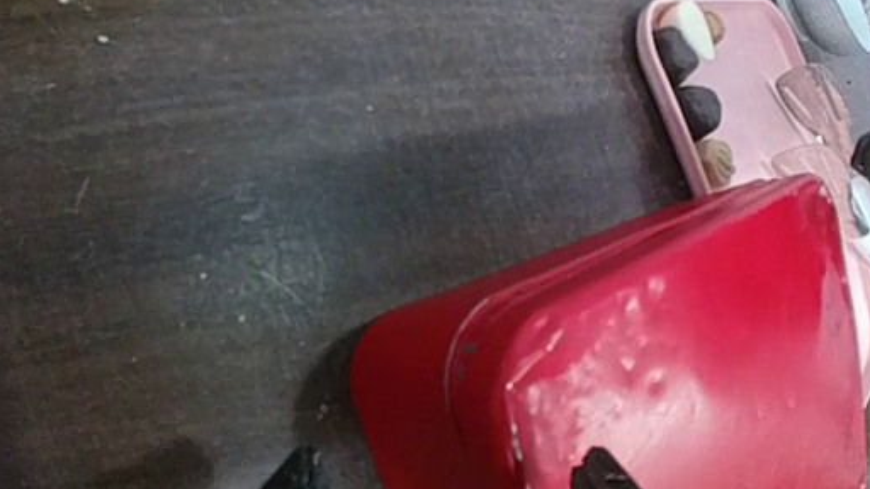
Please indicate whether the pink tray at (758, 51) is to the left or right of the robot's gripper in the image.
right
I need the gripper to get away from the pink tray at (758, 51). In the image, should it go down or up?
down
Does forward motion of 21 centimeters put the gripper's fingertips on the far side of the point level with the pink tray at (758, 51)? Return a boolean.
False
